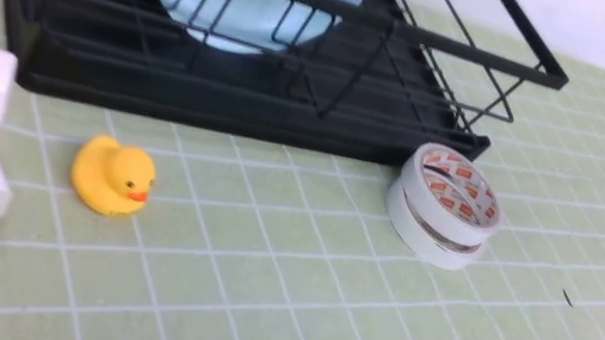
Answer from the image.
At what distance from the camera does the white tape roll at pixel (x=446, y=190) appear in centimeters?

Somewhere near 63.6 cm.

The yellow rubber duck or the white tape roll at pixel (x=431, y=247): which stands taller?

The yellow rubber duck is taller.

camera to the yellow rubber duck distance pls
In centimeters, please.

Around 41.5 cm.

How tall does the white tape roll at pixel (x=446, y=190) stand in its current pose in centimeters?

I'd say 3.7 cm.

